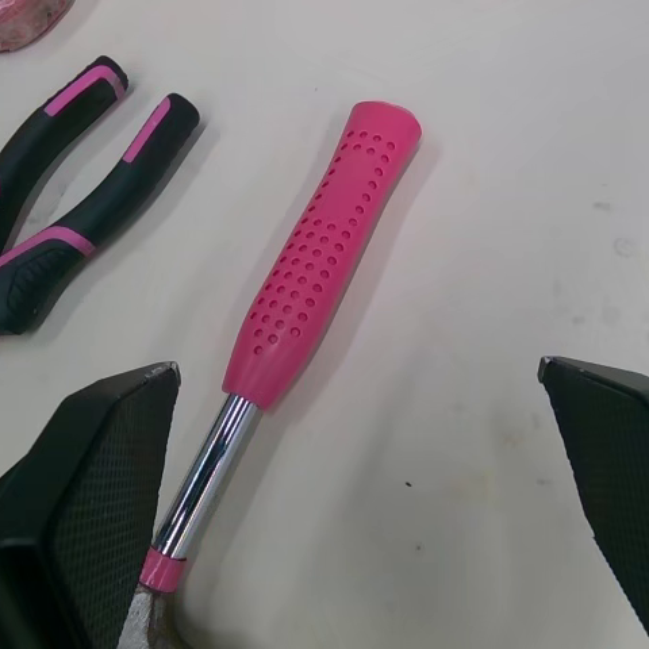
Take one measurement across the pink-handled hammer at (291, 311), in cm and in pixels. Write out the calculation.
Actual size ≈ 15.1 cm
Endpoints: (154, 587), (395, 106)
Size in pixels = √((395 − 154)² + (587 − 106)²) = 538 px
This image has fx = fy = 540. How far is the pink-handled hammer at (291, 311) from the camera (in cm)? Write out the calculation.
Distance = focal length × actual size ÷ size in pixels = 540 × 15.1 ÷ 538 = 15.2 cm
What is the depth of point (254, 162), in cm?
18.1
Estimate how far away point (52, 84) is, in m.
0.210
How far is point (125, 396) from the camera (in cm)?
7.8
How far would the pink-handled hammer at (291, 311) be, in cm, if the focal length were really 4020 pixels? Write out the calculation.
Distance = focal length × actual size ÷ size in pixels = 4020 × 15.1 ÷ 538 = 112.8 cm
